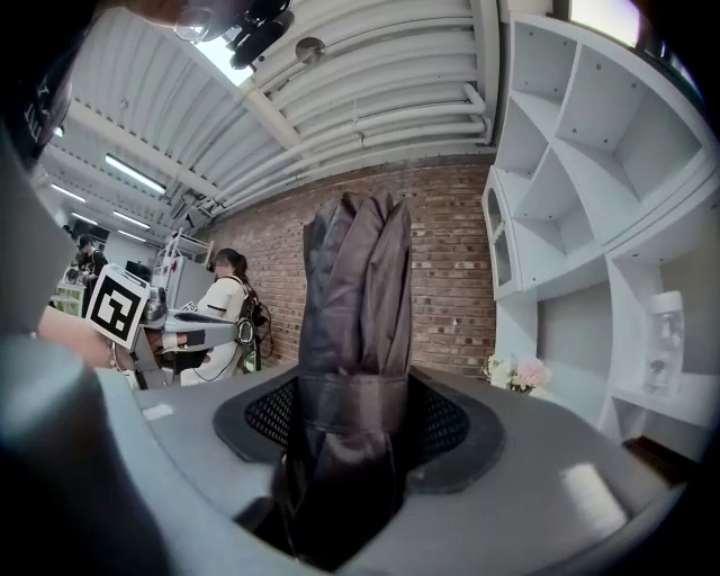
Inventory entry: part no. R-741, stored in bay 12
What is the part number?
Part no. R-741

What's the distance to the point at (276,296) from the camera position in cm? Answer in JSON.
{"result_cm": 151.1}

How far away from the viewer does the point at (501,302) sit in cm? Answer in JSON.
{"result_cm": 70.7}

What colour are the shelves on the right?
The shelves on the right are white.

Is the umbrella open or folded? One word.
Folded

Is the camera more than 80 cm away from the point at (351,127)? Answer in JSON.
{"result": true}

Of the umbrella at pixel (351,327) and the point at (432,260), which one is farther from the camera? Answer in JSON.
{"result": "point at (432,260)"}

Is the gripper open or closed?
It can't be told from this photo, as the gripper's jaws aren't clearly visible.

